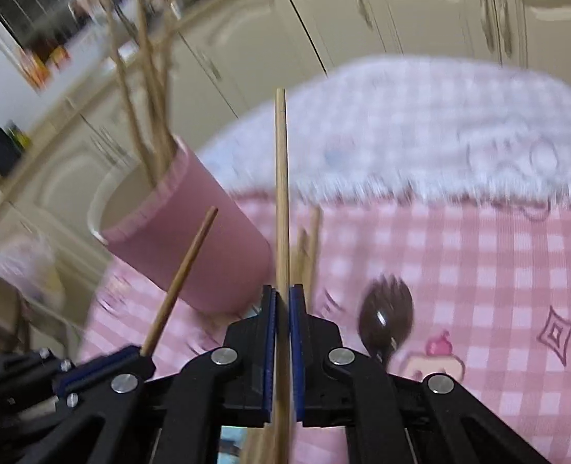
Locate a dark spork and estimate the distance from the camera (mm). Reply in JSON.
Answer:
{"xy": [383, 315], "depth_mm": 180}

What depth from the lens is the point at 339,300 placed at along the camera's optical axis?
0.200 m

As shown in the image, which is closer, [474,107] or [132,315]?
[474,107]

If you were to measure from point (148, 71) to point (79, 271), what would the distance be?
4.115ft

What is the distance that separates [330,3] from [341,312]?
40.78 inches

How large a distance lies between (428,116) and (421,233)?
0.388 ft

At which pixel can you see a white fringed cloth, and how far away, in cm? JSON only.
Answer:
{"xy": [461, 139], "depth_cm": 21.8}

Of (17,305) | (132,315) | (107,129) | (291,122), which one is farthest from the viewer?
(107,129)

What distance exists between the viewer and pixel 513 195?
0.564 feet

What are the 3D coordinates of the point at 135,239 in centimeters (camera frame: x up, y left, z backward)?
(-0.5, 8.0, -15.8)

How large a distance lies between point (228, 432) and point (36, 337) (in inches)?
37.97

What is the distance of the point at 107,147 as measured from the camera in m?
0.958

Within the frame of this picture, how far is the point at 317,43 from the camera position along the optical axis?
43.74 inches

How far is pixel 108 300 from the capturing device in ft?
1.004

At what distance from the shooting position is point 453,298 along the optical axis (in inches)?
6.54

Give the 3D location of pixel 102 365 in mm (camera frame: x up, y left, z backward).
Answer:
(-72, 97, -140)

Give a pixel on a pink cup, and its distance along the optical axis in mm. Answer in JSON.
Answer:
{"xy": [182, 244], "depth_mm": 174}

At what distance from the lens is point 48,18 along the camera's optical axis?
979 millimetres

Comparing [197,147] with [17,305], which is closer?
[17,305]

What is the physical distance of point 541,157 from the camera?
0.174 metres
